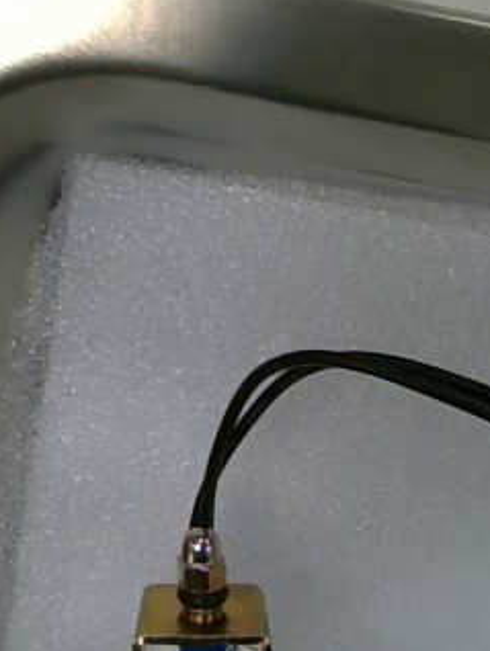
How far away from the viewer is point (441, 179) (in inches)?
4.00

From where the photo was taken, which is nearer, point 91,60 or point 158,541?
point 91,60

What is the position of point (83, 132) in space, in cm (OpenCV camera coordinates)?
(-1.9, -2.3, 9.6)

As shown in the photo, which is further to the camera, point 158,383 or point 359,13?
point 158,383

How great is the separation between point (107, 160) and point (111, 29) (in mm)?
29

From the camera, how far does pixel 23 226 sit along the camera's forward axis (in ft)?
0.341

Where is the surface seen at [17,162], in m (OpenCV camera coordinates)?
(-0.027, -0.019, 0.095)

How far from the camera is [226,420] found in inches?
4.55

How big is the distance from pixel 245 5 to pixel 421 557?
0.276 feet

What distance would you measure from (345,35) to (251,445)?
0.196 feet

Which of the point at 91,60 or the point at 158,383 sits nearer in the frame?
the point at 91,60

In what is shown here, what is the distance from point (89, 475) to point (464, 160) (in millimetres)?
66

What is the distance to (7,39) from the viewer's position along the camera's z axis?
7.7cm

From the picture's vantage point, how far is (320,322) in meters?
0.114

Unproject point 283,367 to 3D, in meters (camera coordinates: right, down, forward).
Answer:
(0.005, 0.006, 0.115)

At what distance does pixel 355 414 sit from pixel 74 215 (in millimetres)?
49

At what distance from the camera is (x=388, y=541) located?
0.122m

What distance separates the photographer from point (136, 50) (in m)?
0.078

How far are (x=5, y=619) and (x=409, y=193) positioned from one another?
0.085m

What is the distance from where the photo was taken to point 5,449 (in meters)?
0.113

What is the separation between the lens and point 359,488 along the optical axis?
12.0 cm
